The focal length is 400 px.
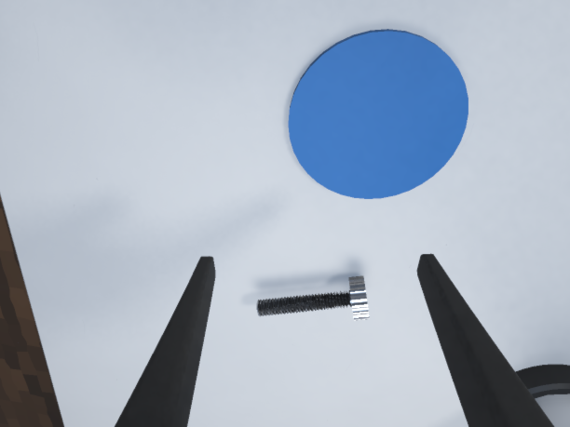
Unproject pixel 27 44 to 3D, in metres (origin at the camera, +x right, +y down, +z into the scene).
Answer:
(-0.122, -0.080, 0.194)

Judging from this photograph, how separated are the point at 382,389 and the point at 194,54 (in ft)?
1.044

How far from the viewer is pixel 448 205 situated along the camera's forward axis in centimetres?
23.5

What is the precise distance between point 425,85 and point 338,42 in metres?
0.047

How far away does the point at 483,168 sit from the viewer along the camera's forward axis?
219 millimetres

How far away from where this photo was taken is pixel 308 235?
0.838 feet

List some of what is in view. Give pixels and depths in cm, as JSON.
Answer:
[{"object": "coaster", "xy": [378, 113], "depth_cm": 20.0}, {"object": "bolt", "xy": [320, 301], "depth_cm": 26.6}]

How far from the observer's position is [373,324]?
30.5cm

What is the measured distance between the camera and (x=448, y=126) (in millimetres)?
202

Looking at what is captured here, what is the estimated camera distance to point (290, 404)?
1.252 ft

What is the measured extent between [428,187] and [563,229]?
0.094m

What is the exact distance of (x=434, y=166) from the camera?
0.707 ft

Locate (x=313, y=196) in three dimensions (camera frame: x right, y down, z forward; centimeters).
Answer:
(1.7, -1.0, 23.7)

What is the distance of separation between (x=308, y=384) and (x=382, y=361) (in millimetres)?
72

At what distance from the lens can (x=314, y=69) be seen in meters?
0.188
